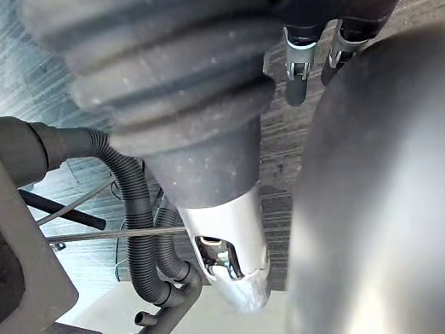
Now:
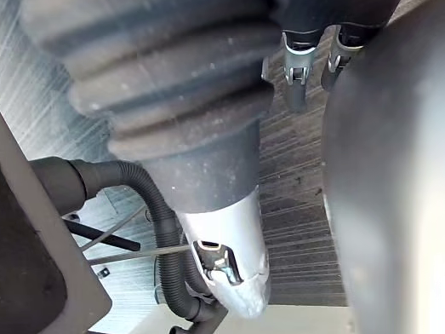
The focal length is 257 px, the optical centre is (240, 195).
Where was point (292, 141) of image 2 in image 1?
[278, 126]
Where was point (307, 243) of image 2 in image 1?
[282, 231]
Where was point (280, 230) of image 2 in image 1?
hidden
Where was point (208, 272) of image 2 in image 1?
on the gripper
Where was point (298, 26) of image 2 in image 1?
on the gripper
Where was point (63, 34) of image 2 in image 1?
on the gripper
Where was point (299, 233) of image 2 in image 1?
[275, 220]
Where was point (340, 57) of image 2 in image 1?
on the gripper
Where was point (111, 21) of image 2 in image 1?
on the gripper
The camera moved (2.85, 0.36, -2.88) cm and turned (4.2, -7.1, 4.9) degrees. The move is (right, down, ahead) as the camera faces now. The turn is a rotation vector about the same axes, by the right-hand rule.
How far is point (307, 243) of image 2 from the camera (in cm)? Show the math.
Match in image 1: (282, 231)
Lens distortion: small
Corrected for the turn = (282, 231) rotated by (-4.2, 7.1, -4.9) degrees = (320, 247)
Shift in x = 320 − 307 = 13 px
Pixels from centre = 320 − 240 = 80 px
Depth = (focal length × move right − pixels from centre × move ahead) / shift = (257 × 2.85 − 80 × (-2.88)) / 13 = (732.45 − (-230.4)) / 13 = 962.85 / 13 = 74.1 cm
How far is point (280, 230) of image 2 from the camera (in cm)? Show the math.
Match in image 1: hidden, so can't triangulate
Estimated depth ≈ 78.1 cm
